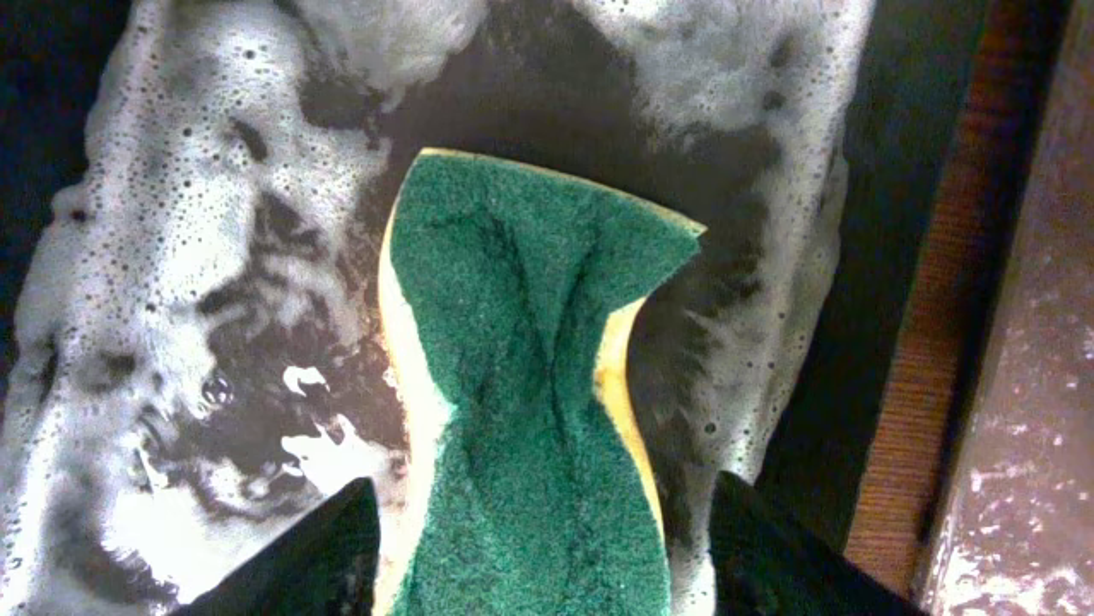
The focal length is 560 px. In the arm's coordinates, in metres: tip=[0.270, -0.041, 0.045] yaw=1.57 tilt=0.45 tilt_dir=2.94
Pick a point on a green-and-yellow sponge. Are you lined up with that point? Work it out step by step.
Green-and-yellow sponge: pixel (532, 343)
Spot straight below the gripper: (538, 486)
Offset right in the image ≈ -0.001 m
Offset up in the image ≈ 0.026 m
Image right, in the arm's axes = (cos(yaw), sin(yaw)) = (cos(1.57), sin(1.57)) = (0.001, 1.000)
Image up, in the arm's axes = (-sin(yaw), cos(yaw)) = (-1.000, 0.001)
Move = offset right × image right + offset up × image up = -0.001 × (0.001, 1.000) + 0.026 × (-1.000, 0.001) = (-0.026, -0.001) m
Goal = tip + move = (0.270, -0.041) + (-0.026, -0.001) = (0.244, -0.042) m
Length of the move = √((-0.026)² + (-0.001)²) = 0.026 m
Lined up (within 0.02 m)? 0.026 ≥ 0.02, so no
